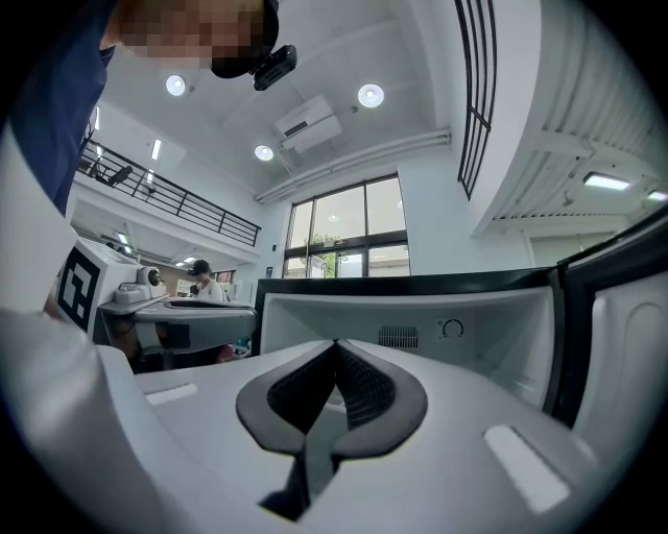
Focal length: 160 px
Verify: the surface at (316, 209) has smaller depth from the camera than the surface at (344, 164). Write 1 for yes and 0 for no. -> 0
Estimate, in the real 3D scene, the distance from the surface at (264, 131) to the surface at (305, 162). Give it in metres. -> 1.46
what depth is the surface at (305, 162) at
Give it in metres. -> 4.26
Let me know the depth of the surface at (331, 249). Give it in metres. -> 4.08
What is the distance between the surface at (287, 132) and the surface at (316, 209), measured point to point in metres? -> 2.28
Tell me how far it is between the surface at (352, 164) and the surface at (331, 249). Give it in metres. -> 2.30
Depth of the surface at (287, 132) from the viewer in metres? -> 3.15
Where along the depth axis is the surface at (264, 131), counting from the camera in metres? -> 3.15
